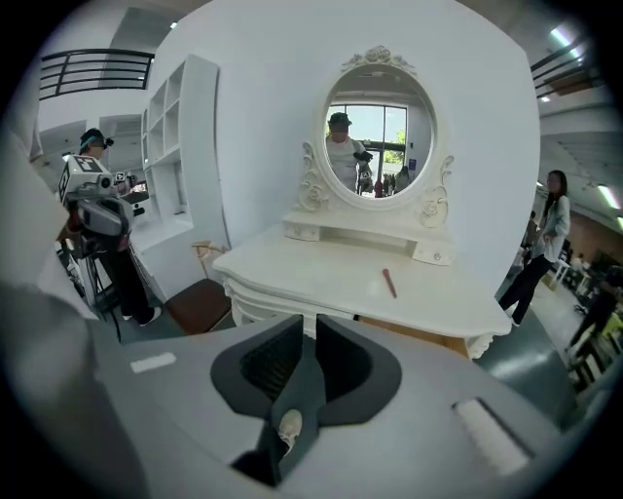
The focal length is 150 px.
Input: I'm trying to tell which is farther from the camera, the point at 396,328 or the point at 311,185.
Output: point at 311,185
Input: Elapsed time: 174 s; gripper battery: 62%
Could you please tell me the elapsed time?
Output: The elapsed time is 174 seconds.
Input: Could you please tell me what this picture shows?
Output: It is a wide-angle view from a gripper facing a cream-coloured dressing table in a large indoor space, with a few people nearby.
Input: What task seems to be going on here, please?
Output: Possibly picking up an item from a tabletop.
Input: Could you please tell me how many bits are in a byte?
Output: Eight bits.
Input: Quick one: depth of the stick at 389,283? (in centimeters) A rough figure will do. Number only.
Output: 39
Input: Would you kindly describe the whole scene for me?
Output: A dark gripper points towards a pale, ornate piece of furniture with a small reddish-brown object lying on top. White shelves and a brown-seated chair are to the left, and people are standing on both sides. The room is large, with railings higher up and bright ceiling lights.
